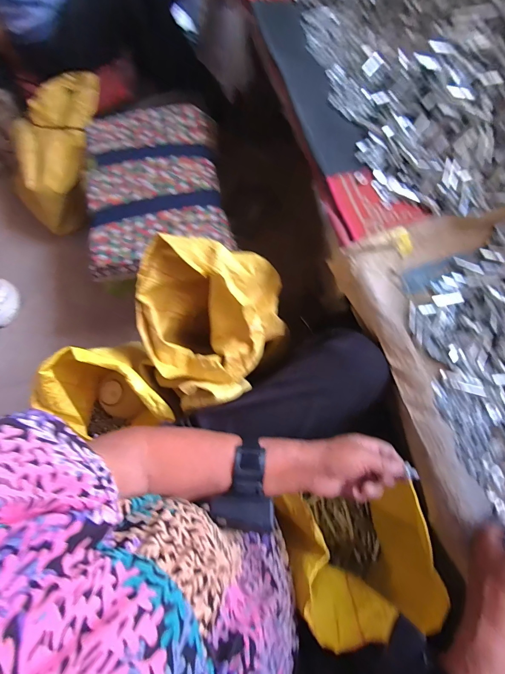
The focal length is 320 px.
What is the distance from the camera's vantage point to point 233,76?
0.87 m

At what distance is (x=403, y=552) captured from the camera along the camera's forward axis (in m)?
0.48

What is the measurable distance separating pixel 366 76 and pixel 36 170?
0.90 metres

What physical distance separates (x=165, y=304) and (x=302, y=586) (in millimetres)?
494

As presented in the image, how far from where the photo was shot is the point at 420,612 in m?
0.43

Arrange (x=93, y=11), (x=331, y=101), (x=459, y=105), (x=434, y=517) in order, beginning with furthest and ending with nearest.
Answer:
(x=93, y=11)
(x=331, y=101)
(x=459, y=105)
(x=434, y=517)

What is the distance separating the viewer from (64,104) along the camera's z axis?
908mm

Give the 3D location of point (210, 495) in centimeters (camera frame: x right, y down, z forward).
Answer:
(-4.9, 18.1, 37.1)

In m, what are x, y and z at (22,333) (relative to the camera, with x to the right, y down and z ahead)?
(-0.749, -0.010, 1.055)

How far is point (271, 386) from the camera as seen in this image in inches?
19.63

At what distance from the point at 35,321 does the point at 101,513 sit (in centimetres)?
107.5

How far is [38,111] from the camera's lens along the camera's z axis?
889 mm

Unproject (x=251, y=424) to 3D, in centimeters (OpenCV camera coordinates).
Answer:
(-0.1, 12.5, 45.9)

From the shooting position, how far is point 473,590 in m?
0.35

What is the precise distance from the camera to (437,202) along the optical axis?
1.734ft

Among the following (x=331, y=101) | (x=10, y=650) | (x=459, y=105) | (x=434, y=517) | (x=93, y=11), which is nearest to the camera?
(x=10, y=650)

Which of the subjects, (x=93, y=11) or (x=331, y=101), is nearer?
(x=331, y=101)

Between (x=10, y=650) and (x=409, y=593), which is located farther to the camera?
(x=409, y=593)

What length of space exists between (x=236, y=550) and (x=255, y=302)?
0.43 meters

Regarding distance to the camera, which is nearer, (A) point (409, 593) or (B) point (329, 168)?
(A) point (409, 593)

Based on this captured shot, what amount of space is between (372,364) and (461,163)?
1.179ft

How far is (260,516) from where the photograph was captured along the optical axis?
1.125 ft

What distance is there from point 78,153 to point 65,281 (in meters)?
0.43
